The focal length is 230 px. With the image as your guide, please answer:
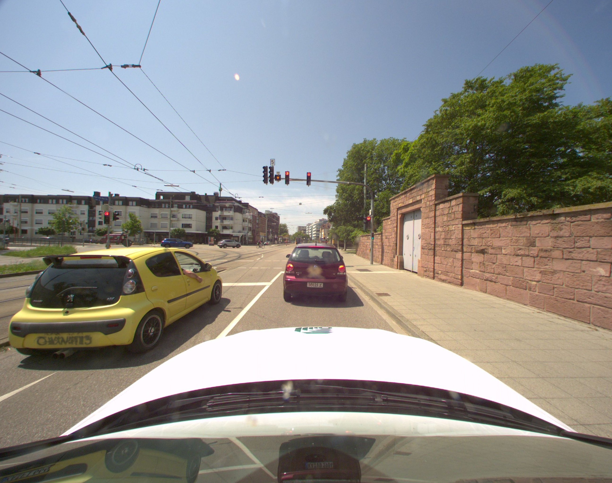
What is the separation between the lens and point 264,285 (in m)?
7.68

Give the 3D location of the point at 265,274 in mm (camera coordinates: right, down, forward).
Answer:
(-1971, 1506, 10177)

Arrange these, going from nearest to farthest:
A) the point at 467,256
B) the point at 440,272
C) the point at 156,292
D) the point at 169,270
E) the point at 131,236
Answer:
the point at 156,292
the point at 169,270
the point at 467,256
the point at 440,272
the point at 131,236

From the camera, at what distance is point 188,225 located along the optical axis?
70341 mm

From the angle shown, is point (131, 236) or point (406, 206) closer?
point (406, 206)

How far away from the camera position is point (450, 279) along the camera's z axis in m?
7.40

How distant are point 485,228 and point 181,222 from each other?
72.7 meters

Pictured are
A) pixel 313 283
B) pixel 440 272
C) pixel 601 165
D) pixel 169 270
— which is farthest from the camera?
pixel 601 165

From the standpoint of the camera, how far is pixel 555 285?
4294 mm

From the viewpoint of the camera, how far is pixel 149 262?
3.50 meters

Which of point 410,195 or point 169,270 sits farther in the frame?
point 410,195

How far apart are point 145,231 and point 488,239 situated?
78.0 m

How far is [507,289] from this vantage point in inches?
211

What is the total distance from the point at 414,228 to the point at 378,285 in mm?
4775

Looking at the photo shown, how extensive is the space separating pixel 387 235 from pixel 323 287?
31.2 feet

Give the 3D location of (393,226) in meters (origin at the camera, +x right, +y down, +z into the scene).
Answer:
(4.61, -0.75, 12.63)

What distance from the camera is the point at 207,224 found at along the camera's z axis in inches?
2821

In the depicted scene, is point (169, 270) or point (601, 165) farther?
point (601, 165)

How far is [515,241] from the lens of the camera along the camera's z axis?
16.9 feet

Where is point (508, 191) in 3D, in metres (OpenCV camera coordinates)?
(9.39, -2.27, 10.84)

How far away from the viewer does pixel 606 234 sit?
3.58m

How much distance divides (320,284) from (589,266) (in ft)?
15.6

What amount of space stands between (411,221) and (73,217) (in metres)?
85.1
